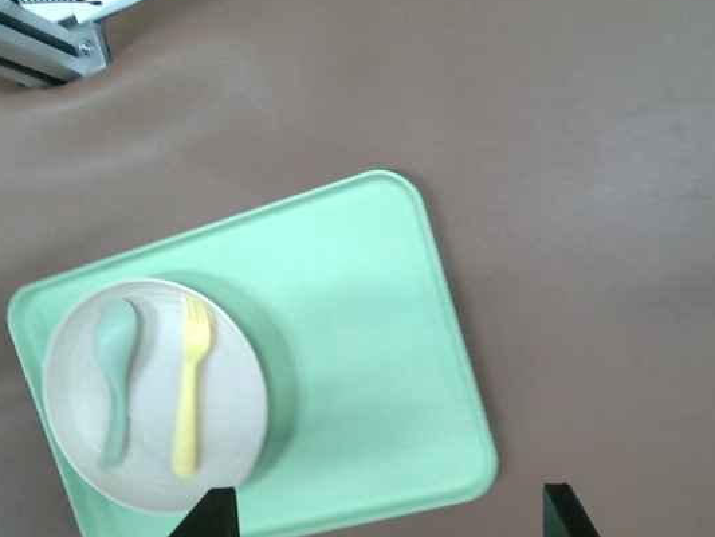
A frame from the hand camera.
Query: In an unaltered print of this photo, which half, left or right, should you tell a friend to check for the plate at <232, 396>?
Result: left
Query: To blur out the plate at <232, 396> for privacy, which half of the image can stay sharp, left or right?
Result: right
